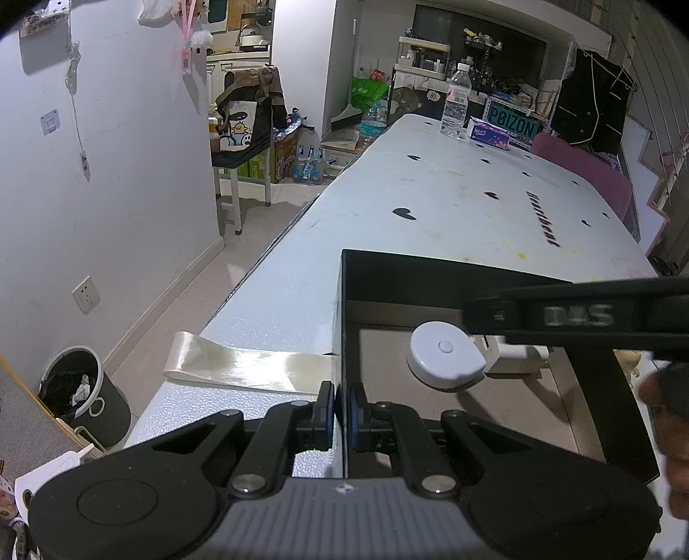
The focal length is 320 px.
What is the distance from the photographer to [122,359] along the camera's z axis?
96.2cm

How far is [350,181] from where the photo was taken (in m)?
0.44

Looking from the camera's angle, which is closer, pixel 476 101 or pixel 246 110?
pixel 246 110

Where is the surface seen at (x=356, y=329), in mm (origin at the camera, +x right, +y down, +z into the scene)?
(10, 12, 243)

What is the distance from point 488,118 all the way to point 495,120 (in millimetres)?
41

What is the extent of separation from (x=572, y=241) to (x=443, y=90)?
1694 millimetres

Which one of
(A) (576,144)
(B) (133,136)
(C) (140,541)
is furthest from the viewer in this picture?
(A) (576,144)

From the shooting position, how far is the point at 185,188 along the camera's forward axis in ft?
3.45

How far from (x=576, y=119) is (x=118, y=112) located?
214.6 cm

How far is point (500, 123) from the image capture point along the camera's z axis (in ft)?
4.97

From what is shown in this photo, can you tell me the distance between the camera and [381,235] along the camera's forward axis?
1.136 feet

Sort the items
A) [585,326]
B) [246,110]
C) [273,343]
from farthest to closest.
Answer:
[246,110] → [273,343] → [585,326]

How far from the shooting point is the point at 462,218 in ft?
1.34

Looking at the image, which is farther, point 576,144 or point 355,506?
point 576,144

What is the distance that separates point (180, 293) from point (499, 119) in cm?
196.9

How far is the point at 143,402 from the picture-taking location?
88.9 centimetres

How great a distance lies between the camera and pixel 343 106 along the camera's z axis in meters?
1.96

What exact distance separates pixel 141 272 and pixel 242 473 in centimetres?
117.1

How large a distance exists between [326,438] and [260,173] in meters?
2.03

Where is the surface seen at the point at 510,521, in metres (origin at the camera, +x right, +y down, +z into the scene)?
(0.029, 0.036, 0.042)

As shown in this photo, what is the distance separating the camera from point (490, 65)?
1.38 m

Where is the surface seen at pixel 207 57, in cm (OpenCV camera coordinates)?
(-105.7, -199.1, 172.5)

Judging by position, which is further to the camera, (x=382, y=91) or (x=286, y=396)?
(x=382, y=91)
